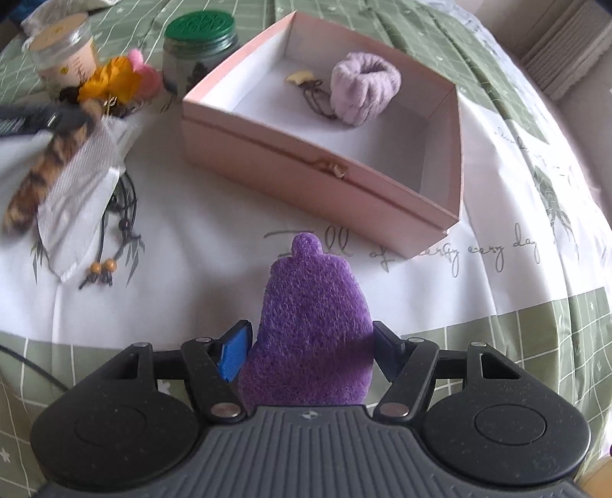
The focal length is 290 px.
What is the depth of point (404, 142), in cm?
27.7
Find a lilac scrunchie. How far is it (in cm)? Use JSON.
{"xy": [364, 82], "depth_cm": 21.5}
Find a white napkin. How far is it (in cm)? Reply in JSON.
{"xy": [71, 213], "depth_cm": 17.1}
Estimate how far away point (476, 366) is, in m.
0.067
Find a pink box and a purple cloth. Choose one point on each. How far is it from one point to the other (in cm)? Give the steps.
Pink box: pixel (387, 179), depth ≈ 16.3 cm
Purple cloth: pixel (311, 353), depth ≈ 11.6 cm
Difference in the image plane ≈ 10.0 cm
Depth difference = 16.3 − 11.6 = 4.7 cm
Total distance = √(difference in the image plane² + depth difference²) = √(10.0² + 4.7²) = 11.0 cm
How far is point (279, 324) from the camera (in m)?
0.120
